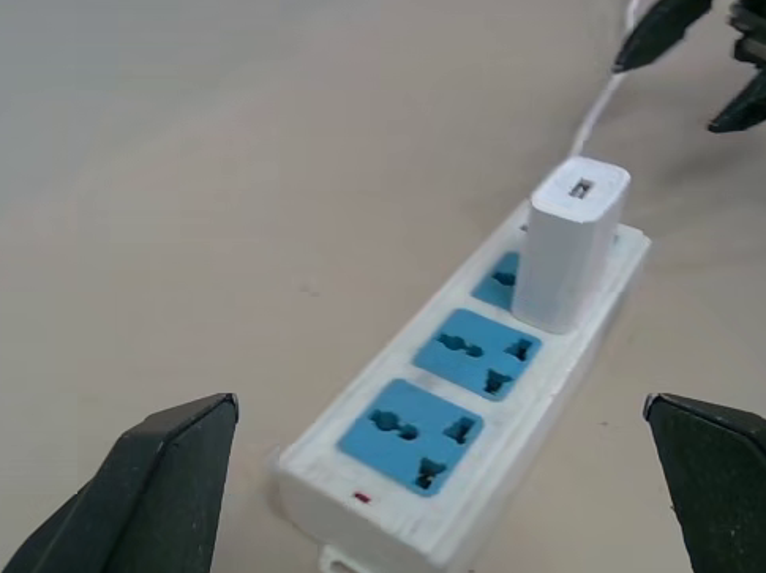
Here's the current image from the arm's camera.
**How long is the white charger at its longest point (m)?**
0.057

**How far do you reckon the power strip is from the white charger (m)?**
0.063

